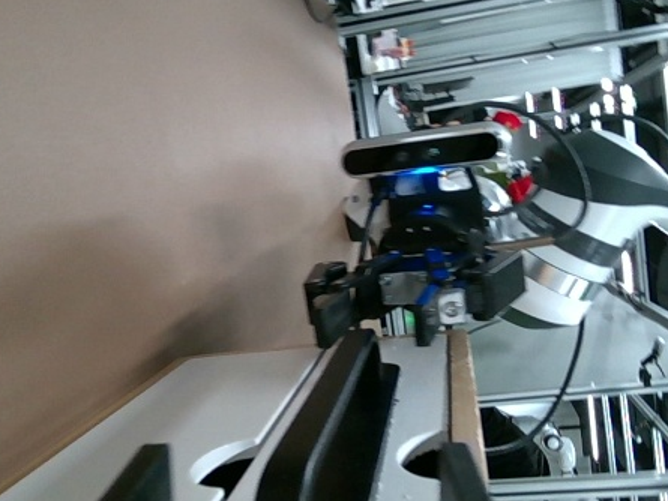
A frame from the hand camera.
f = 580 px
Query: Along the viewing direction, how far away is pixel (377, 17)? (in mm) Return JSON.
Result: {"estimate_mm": 1327}
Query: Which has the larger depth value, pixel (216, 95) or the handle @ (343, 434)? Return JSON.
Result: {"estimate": "pixel (216, 95)"}
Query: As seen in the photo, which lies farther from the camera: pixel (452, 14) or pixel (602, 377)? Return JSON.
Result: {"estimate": "pixel (602, 377)"}
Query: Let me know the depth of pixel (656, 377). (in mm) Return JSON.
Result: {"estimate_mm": 1914}
